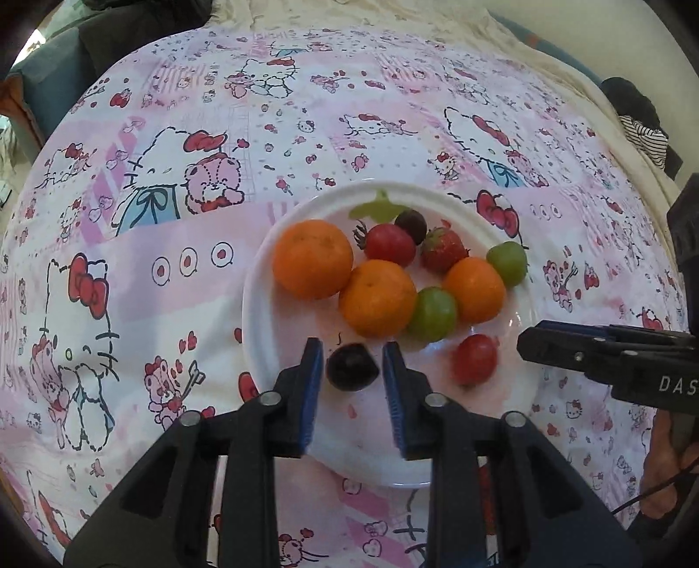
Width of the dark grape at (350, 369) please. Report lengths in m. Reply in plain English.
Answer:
The dark grape at (350, 369) measures 0.026 m across.
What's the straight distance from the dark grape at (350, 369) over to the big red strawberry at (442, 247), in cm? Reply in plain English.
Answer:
Taking depth into account, the dark grape at (350, 369) and the big red strawberry at (442, 247) are 9.9 cm apart.
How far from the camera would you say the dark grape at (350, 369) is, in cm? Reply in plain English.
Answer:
Looking through the camera, the dark grape at (350, 369) is about 13.5 cm away.
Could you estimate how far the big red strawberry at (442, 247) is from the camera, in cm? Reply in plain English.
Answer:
The big red strawberry at (442, 247) sits 17.2 cm from the camera.
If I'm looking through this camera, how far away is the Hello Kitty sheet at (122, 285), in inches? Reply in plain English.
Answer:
Measured from the camera, the Hello Kitty sheet at (122, 285) is 4.8 in away.
